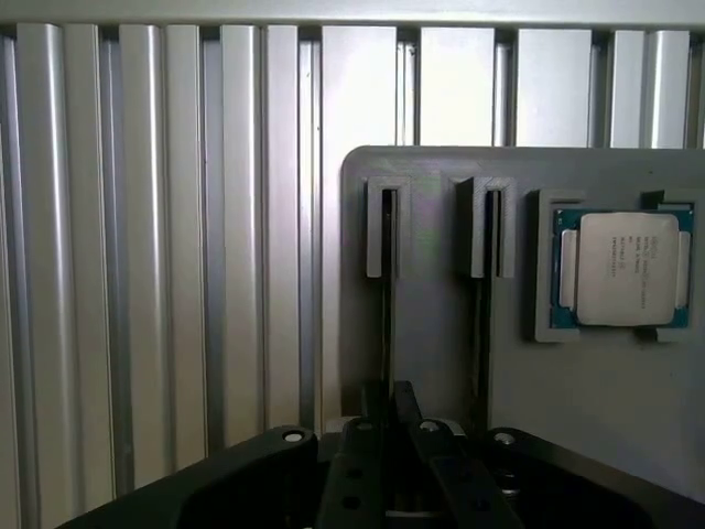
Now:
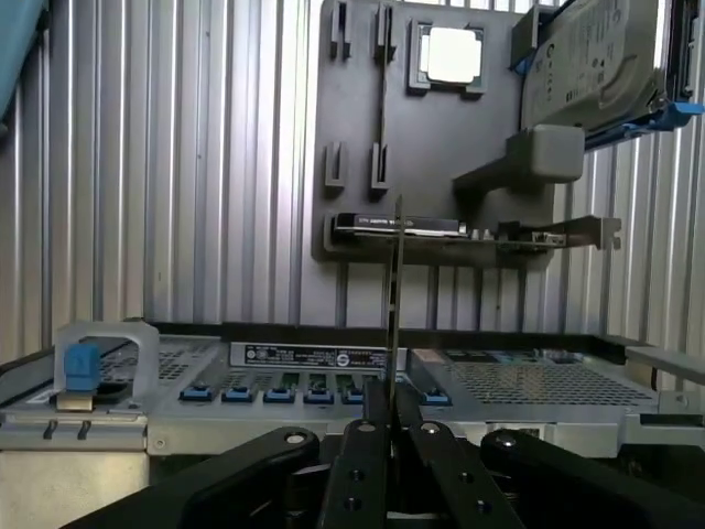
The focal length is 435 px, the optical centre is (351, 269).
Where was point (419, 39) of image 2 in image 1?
[554, 234]
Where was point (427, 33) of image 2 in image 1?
[574, 225]
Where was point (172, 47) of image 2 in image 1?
[57, 270]
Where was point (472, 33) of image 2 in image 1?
[669, 217]
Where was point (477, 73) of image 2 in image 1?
[681, 301]
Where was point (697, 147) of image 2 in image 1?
out of view
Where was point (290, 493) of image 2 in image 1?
on the gripper
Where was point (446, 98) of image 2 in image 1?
[606, 342]
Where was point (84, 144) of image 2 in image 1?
out of view
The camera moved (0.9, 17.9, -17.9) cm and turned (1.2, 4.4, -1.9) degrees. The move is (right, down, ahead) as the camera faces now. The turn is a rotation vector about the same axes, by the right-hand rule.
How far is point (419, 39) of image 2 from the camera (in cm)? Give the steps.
In image 1: (554, 234)
Lens distortion: small
With the camera's turn undone = (554, 234) rotated by (-1.2, -4.4, 1.9) degrees = (515, 250)
Parallax in y = 250 - 39 = 211 px
Pixels from centre = 250 - 269 = -19 px
Depth = (focal length * move down - pixels from centre * move ahead) / parallax = (435 * 17.9 - (-19) * (-17.9)) / 211 = (7786.5 - 340.1) / 211 = 7446.4 / 211 = 35.3 cm
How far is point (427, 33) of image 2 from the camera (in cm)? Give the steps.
In image 1: (574, 225)
Lens distortion: small
With the camera's turn undone = (574, 225) rotated by (-1.2, -4.4, 1.9) degrees = (534, 242)
Parallax in y = 242 - 33 = 209 px
Pixels from centre = 242 - 269 = -27 px
Depth = (focal length * move down - pixels from centre * move ahead) / parallax = (435 * 17.9 - (-27) * (-17.9)) / 209 = (7786.5 - 483.3) / 209 = 7303.2 / 209 = 34.9 cm
